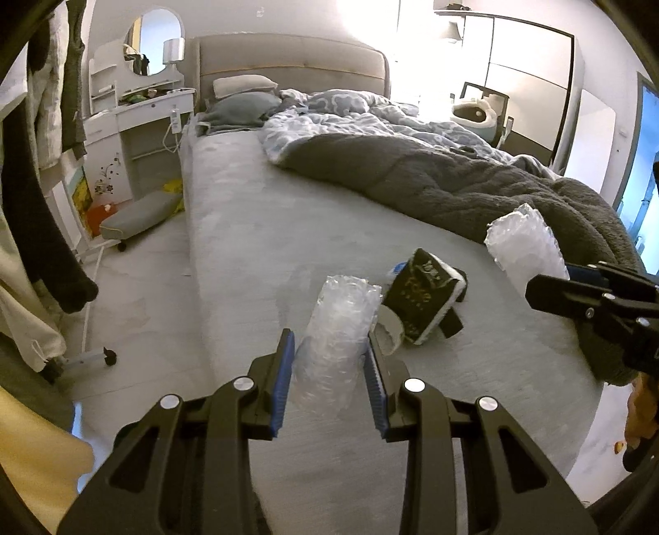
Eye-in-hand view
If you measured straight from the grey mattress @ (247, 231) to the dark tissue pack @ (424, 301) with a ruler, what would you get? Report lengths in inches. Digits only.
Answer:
10.0
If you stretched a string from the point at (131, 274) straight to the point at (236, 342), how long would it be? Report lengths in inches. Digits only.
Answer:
37.7
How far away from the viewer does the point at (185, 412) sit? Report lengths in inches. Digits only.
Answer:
2.4
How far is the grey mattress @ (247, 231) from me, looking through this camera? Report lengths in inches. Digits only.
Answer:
13.5
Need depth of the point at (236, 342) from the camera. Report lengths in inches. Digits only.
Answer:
8.7
